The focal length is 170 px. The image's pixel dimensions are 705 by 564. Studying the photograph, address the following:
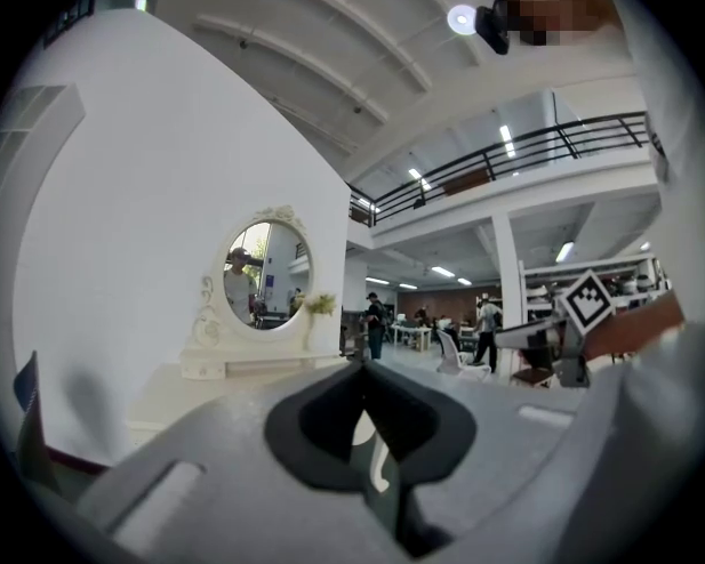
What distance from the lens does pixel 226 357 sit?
0.665 metres

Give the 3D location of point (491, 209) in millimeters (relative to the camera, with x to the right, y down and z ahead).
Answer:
(2138, -1107, 2086)

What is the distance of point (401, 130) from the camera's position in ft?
11.003

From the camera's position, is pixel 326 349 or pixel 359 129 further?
pixel 359 129

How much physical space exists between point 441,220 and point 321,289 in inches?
101.64

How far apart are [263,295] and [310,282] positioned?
296mm

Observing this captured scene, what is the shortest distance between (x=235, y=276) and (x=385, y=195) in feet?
12.582

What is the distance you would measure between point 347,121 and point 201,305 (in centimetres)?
533.2

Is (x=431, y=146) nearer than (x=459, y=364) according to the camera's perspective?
No

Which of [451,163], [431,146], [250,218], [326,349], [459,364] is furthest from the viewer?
[431,146]

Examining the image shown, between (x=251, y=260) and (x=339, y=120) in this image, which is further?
(x=339, y=120)

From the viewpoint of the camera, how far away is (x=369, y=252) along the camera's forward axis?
4288mm

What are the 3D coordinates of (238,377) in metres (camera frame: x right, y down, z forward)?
(-0.537, 0.452, 0.675)

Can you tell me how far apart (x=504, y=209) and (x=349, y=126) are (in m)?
4.381

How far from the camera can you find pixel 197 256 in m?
0.679

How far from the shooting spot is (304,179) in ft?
3.632

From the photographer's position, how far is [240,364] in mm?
747

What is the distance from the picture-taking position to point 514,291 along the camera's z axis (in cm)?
185.0

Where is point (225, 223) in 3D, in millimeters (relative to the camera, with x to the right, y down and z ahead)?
(-673, -307, 771)

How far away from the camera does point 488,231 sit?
313.3 cm

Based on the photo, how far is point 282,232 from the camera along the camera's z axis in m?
1.020

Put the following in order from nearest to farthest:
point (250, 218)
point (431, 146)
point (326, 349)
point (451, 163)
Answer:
point (250, 218), point (326, 349), point (451, 163), point (431, 146)

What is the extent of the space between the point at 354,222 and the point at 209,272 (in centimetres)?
334.2
